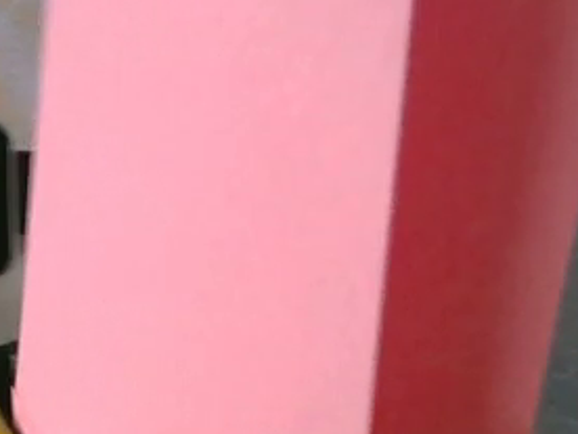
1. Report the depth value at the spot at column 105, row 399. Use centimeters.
10.9 centimeters.
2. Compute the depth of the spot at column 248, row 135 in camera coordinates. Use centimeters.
8.4 centimeters.
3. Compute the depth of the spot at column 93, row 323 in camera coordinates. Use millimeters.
112 millimeters.
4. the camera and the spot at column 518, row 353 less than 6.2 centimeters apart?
No.
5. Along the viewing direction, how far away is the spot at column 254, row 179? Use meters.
0.083 meters.
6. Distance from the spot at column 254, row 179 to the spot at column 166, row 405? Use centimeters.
3.1 centimeters.
